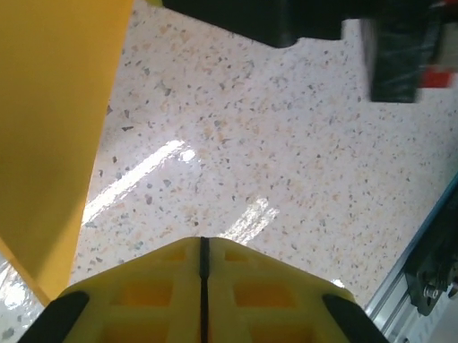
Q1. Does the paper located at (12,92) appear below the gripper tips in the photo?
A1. no

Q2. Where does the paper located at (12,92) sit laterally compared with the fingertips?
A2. 2.3 inches to the left

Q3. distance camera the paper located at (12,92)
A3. about 4.0 inches

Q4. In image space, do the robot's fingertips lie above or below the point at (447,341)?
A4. above

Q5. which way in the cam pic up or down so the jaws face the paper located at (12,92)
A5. up

